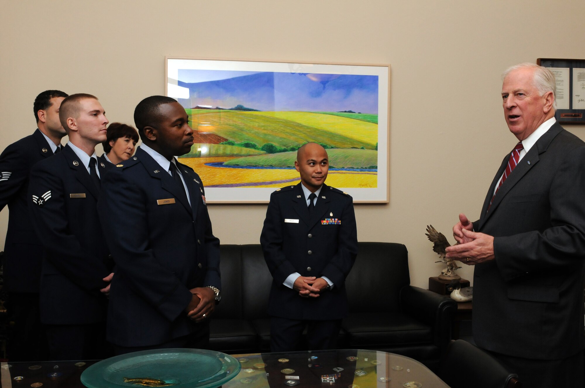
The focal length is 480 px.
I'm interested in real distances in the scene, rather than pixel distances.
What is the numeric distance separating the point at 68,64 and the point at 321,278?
2.60 m

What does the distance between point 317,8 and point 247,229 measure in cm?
191

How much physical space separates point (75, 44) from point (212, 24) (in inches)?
41.6

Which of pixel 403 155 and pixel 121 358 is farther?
pixel 403 155

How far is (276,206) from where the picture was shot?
2.77 metres

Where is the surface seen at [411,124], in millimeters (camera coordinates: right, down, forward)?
(1010, -588, 4090)

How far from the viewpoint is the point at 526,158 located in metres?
1.93

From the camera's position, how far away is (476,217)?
416 centimetres

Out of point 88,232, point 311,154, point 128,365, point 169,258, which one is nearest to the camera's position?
point 128,365

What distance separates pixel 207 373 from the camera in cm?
125

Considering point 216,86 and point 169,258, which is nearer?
point 169,258

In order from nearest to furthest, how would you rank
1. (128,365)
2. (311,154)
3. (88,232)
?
(128,365)
(88,232)
(311,154)

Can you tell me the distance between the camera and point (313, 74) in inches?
156

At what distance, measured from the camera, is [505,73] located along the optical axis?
2.08m

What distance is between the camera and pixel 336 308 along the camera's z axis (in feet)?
8.63

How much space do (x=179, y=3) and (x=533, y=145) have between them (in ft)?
9.63

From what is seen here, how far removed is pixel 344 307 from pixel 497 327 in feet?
3.03

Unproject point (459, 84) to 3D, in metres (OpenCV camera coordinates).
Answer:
(1.44, -0.94, 4.14)

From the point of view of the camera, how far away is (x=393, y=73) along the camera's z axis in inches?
160

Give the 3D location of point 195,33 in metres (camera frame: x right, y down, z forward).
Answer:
(-0.77, -1.27, 3.81)

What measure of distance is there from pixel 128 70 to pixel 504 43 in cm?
317

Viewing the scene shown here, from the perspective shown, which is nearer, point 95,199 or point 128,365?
point 128,365

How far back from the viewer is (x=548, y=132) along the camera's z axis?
1930 millimetres
